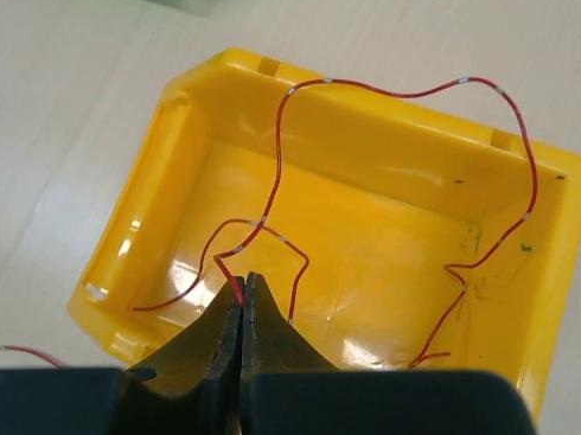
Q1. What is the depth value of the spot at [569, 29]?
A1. 10.7 inches.

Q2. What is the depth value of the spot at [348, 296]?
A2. 9.1 inches.

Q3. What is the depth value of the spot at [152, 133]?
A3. 8.5 inches.

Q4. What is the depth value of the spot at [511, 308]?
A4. 6.9 inches.

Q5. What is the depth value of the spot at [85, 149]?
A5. 9.9 inches.

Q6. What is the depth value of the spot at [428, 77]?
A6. 10.4 inches.

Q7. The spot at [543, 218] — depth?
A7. 6.9 inches.

